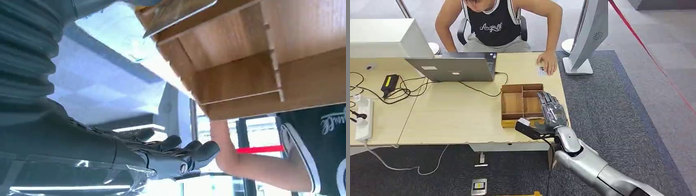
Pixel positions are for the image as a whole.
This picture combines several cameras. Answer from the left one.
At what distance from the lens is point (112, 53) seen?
1.737 metres

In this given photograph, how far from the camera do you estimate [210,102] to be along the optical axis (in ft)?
0.760

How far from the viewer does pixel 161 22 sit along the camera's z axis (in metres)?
0.120
